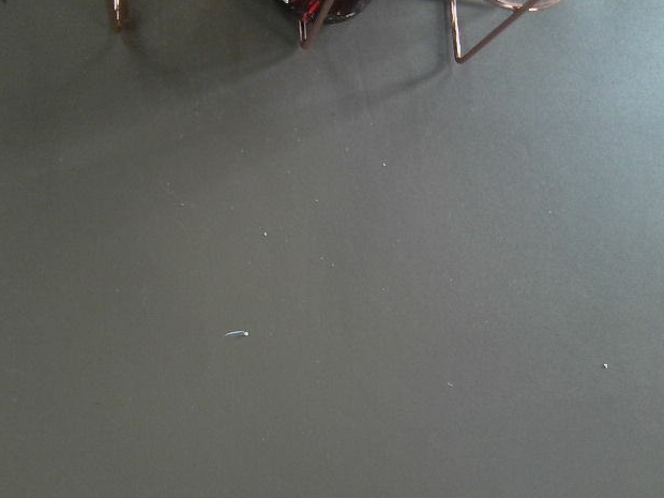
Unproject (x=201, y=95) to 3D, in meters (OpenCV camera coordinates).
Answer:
(-0.063, -0.075, 0.243)

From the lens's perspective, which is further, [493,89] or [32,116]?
[493,89]

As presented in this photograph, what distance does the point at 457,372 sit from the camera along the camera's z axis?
0.880 feet

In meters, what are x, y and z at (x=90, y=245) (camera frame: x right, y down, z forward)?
(-0.108, -0.001, 0.223)

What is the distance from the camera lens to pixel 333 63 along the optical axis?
0.865 ft

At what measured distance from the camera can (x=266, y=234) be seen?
246 millimetres

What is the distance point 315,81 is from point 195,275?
11.7 cm

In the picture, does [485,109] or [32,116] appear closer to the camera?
[32,116]

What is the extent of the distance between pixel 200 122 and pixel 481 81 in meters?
0.161

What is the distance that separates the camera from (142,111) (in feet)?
0.769

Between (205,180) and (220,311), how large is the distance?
63mm

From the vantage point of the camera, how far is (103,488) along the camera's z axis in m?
0.215

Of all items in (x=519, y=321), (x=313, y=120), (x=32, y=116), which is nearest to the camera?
(x=32, y=116)

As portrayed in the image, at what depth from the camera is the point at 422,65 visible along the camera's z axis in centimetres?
27.9

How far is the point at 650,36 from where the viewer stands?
0.329 m

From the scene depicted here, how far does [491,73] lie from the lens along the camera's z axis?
29.1cm

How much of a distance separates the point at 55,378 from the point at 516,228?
247mm

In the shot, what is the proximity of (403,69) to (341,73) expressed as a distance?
36mm

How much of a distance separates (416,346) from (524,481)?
0.326 ft

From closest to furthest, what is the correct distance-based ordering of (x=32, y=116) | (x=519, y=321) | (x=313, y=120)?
(x=32, y=116)
(x=313, y=120)
(x=519, y=321)

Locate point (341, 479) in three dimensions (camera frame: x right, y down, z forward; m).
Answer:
(0.005, 0.114, 0.245)

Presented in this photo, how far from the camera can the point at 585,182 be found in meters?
0.303
